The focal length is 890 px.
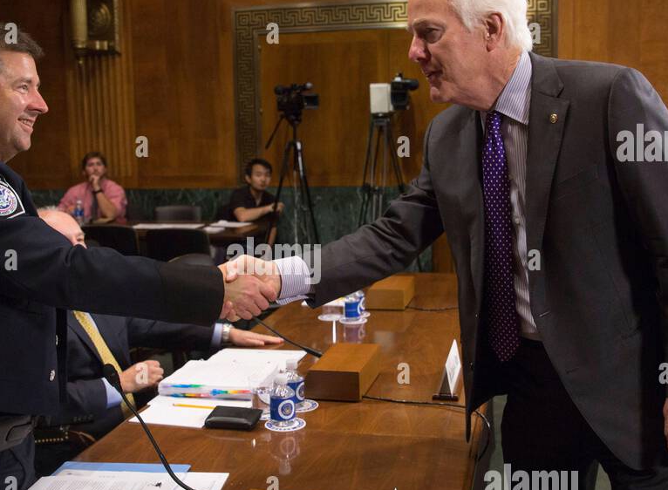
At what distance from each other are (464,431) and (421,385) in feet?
1.27

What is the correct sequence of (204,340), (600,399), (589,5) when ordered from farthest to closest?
(589,5) → (204,340) → (600,399)

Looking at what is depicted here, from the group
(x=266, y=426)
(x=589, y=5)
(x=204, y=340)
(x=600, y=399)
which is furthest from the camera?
(x=589, y=5)

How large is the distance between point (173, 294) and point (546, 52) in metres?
5.77

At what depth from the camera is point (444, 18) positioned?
1743mm

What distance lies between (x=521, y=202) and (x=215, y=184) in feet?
19.6

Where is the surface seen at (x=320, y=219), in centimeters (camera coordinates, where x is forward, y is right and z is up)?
(733, -11, 21)

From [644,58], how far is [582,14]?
0.56 metres

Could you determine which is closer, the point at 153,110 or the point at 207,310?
the point at 207,310

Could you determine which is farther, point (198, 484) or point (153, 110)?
point (153, 110)

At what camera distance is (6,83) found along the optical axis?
1709 millimetres

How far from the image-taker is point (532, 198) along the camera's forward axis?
169 centimetres

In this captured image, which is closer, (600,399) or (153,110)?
(600,399)

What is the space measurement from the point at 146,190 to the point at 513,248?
6.23 metres

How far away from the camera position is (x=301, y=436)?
1.96 m

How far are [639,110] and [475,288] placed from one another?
45 centimetres

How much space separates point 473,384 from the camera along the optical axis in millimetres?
1837

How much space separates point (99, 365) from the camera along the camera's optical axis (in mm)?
2647

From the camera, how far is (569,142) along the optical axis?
1.69m

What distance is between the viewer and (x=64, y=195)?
7.51m

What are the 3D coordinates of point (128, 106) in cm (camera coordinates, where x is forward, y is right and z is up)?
(765, -176, 118)

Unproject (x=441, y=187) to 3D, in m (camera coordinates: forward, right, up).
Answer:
(1.91, 0.22, 0.12)

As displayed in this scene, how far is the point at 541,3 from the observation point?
687cm
